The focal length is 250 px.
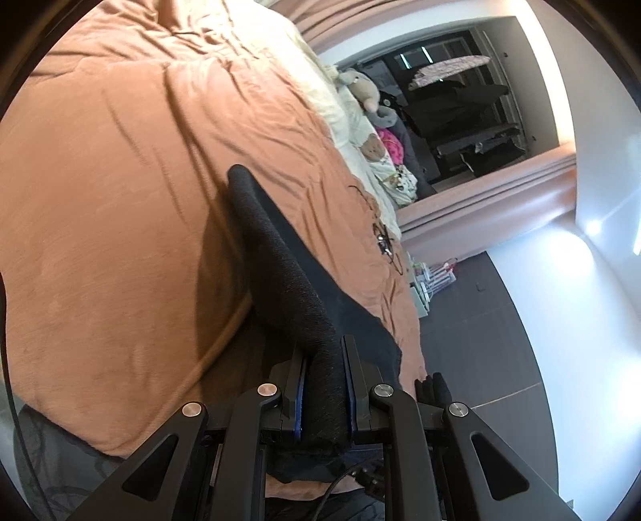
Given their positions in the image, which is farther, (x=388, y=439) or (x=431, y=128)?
(x=431, y=128)

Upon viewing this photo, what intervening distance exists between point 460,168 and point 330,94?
1980 mm

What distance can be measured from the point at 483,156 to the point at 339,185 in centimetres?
180.6

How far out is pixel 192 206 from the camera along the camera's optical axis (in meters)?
0.225

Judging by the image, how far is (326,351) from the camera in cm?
10.3

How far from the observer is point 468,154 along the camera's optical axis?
1.707 meters

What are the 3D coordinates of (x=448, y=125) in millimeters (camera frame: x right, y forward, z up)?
(1001, 1491, 1197)

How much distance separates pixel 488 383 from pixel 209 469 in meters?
1.802

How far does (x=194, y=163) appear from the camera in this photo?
24.0 cm

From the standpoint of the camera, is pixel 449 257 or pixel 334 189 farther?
pixel 449 257

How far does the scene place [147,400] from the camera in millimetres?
122

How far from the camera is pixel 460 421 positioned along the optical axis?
0.057 m

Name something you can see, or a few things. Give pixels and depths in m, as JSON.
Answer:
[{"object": "bed", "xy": [120, 241], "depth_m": 0.146}]

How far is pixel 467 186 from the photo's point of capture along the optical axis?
4.859ft

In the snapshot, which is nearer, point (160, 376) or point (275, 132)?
point (160, 376)

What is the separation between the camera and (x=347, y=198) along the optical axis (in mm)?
717

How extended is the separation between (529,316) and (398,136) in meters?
1.676

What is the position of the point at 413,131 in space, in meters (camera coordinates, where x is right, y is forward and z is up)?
(0.794, 1.761, 1.258)
